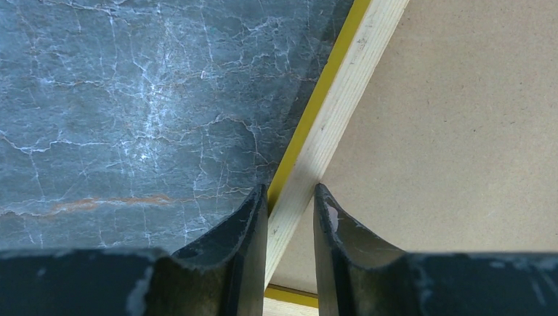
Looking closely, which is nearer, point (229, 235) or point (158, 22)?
point (229, 235)

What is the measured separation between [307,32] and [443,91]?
7.2 centimetres

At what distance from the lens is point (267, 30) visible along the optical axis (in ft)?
0.440

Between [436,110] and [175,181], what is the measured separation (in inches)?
5.20

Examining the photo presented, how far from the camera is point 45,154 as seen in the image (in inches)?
5.53

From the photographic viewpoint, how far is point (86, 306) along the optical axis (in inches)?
1.25

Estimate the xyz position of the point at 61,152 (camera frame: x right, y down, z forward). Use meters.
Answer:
(-0.095, -0.002, 0.141)

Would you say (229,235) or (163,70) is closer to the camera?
(229,235)

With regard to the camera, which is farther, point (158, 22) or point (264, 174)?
point (264, 174)

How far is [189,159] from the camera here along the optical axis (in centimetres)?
15.0

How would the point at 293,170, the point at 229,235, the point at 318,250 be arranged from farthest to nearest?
the point at 293,170 → the point at 318,250 → the point at 229,235

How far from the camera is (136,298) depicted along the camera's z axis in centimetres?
3.3

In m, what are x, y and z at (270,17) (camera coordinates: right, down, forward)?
(-0.003, -0.060, 0.133)

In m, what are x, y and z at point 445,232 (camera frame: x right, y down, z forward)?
(0.098, 0.044, 0.180)

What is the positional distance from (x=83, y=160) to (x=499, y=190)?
216 mm

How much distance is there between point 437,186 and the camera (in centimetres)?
16.8

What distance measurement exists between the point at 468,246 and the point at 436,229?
0.027 m

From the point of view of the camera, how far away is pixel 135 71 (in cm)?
13.3

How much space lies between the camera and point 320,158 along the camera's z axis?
0.138m

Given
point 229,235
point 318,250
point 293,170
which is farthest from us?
point 293,170

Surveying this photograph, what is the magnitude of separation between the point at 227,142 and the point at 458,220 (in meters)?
0.139

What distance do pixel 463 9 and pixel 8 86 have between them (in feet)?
0.636

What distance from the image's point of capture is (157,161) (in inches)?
5.83
